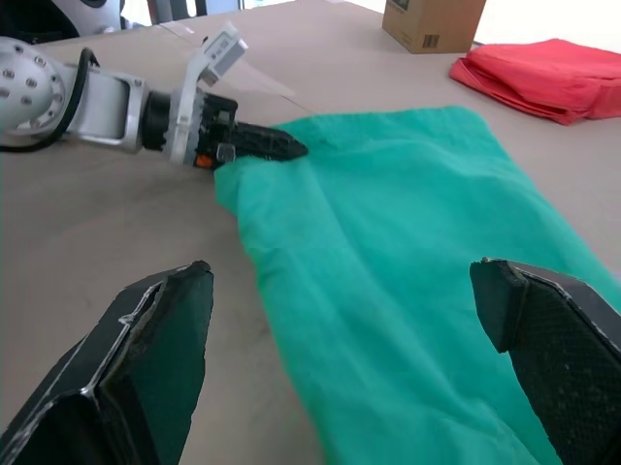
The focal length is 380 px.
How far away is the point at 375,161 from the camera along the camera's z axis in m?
0.318

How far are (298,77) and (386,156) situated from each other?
0.226 meters

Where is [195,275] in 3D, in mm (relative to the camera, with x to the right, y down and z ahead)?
(-26, 10, 86)

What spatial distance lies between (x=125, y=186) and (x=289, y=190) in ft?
0.450

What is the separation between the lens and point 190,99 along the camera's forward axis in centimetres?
27.4

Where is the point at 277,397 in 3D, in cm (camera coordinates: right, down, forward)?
(-1.5, 8.2, 18.7)

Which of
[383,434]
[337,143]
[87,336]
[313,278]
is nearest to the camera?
[87,336]

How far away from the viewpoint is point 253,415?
0.181m

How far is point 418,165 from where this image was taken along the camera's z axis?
1.012ft

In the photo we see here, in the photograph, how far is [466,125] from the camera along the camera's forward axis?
1.184 feet

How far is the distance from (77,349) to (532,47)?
2.120 ft

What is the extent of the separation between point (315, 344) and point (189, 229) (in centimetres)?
13.3

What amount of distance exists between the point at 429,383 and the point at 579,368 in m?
0.132

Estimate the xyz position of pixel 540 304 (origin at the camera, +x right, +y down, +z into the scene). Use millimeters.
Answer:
(46, 14, 75)

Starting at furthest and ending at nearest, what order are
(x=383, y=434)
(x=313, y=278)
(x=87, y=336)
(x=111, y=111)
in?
1. (x=111, y=111)
2. (x=313, y=278)
3. (x=383, y=434)
4. (x=87, y=336)

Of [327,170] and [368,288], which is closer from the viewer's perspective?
[368,288]

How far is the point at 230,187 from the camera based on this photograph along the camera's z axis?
285 mm

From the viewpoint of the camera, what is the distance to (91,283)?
23.5 cm

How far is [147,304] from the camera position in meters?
0.070

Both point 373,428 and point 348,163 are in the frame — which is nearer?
point 373,428

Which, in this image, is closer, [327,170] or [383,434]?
[383,434]

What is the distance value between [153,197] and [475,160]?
0.880 feet

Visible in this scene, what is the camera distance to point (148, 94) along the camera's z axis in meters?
0.287
